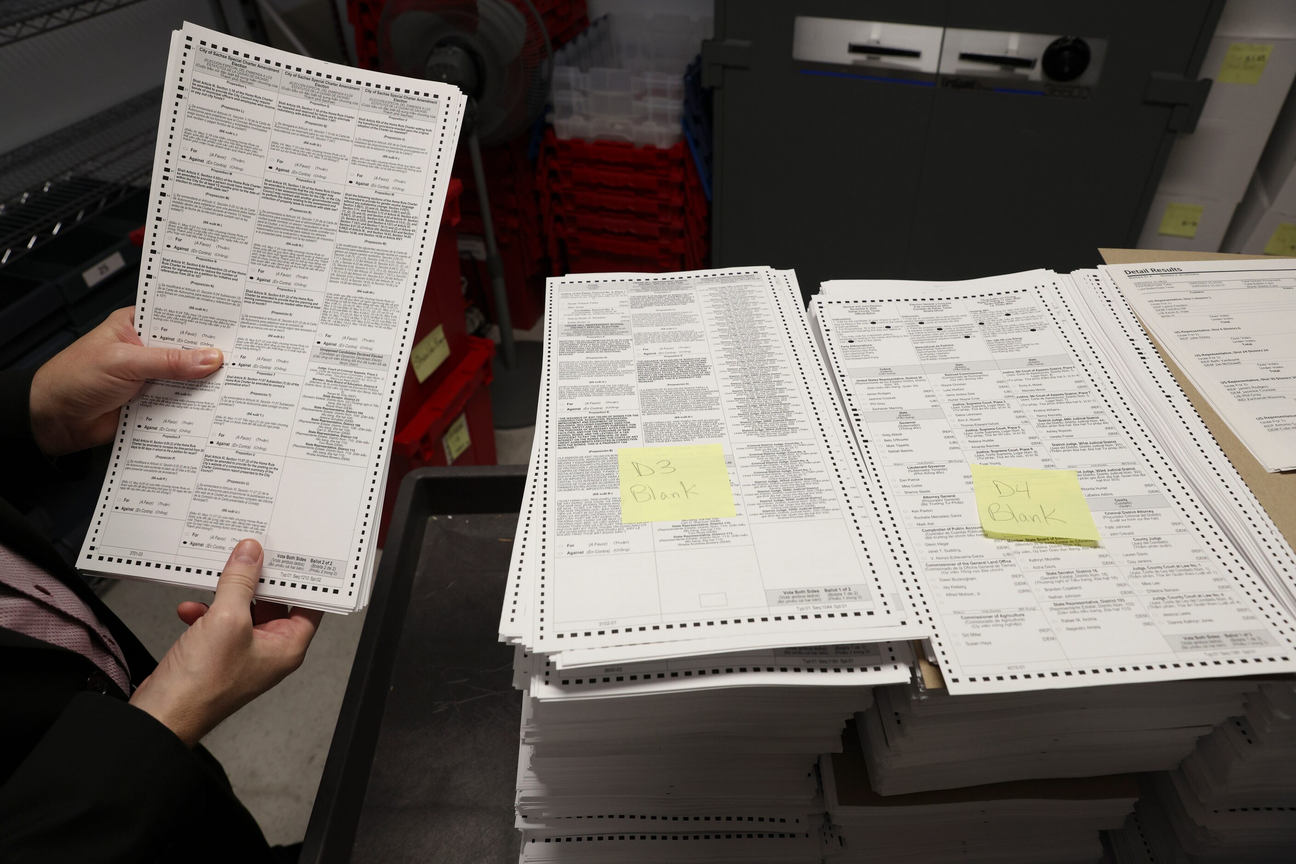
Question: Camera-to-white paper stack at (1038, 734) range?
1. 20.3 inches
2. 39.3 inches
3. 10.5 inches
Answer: 1

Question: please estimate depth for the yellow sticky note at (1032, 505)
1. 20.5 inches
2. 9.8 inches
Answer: 1

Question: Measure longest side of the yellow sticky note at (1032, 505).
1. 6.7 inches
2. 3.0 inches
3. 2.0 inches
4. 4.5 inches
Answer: 2

